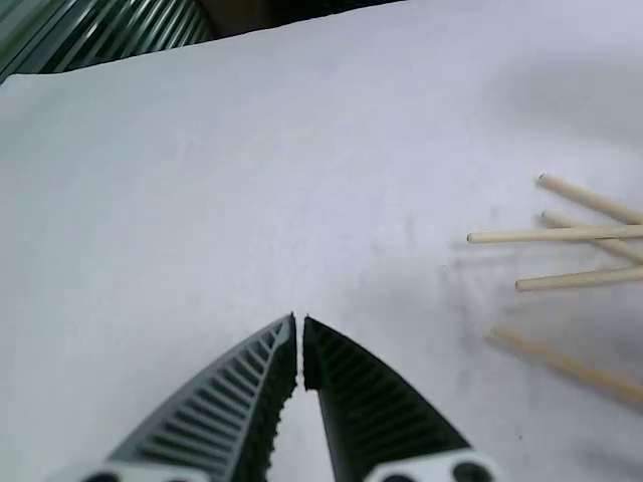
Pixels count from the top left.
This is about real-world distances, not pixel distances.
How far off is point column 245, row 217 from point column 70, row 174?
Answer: Point column 70, row 174 and point column 245, row 217 sit about 0.170 meters from each other.
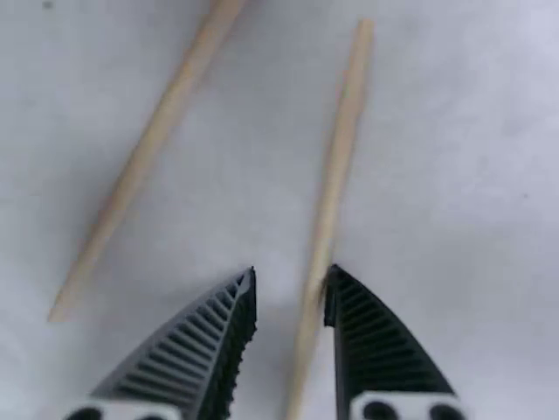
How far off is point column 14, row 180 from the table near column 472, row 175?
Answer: The table near column 472, row 175 and point column 14, row 180 sit about 0.134 meters from each other.
